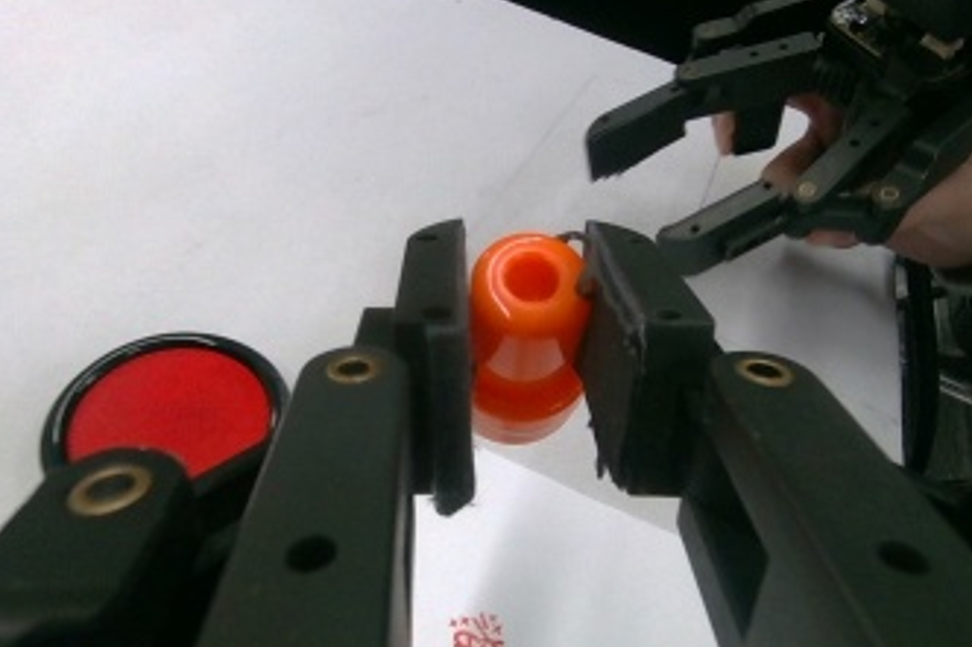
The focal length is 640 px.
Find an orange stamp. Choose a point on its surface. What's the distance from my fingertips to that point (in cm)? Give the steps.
Where the fingertips would meet: at (508, 309), depth ≈ 10.8 cm
Orange stamp: at (528, 338), depth ≈ 10.0 cm
Ahead = object depth − fingertip depth = 10.0 − 10.8 = -0.8 cm
Right of the fingertips ≈ 0.3 cm
Down from the fingertips ≈ 0.5 cm
Total distance = √(ahead² + right² + down²) = √((-0.8)² + 0.3² + 0.5²) = 1.0 cm
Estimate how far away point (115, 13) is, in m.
0.34
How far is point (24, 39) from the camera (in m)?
0.31
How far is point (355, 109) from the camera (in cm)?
33.2
